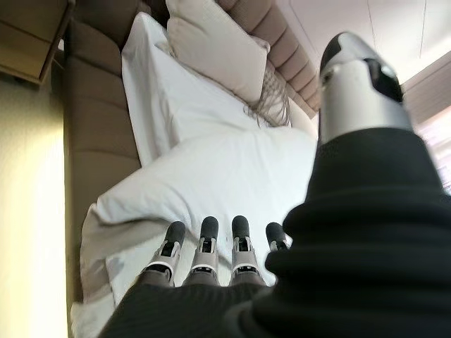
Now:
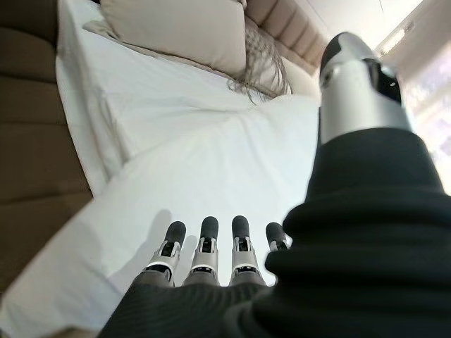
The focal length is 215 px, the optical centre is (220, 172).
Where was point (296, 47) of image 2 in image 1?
[302, 92]
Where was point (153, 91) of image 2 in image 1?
[196, 101]
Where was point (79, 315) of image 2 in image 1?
[157, 211]
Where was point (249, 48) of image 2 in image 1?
[265, 85]
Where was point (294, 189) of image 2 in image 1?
[281, 183]
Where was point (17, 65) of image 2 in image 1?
[98, 58]
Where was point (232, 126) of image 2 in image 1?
[249, 137]
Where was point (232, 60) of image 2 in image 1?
[251, 91]
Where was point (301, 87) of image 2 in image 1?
[300, 124]
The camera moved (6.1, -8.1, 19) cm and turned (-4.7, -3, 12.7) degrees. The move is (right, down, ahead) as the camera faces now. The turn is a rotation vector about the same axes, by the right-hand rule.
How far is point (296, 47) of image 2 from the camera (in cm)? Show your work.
Match in image 1: (302, 92)
Lens distortion: small
Without the rotation = (302, 92) rotated by (4.7, 3, -12.7) degrees = (296, 51)
Shift in y = 51 − 47 = 4 px, too small to triangulate
Depth ≈ 142.8 cm
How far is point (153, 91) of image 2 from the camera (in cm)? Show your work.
Match in image 1: (196, 101)
Lens distortion: small
Without the rotation = (196, 101) rotated by (4.7, 3, -12.7) degrees = (189, 88)
Shift in x = 189 − 153 = 36 px
Pixels from centre = 189 − 220 = -31 px
Depth = (focal length × move right − pixels from centre × move ahead) / shift = (215 × 6.1 − (-31) × 19) / 36 = (1311.5 − (-589)) / 36 = 1900.5 / 36 = 52.8 cm
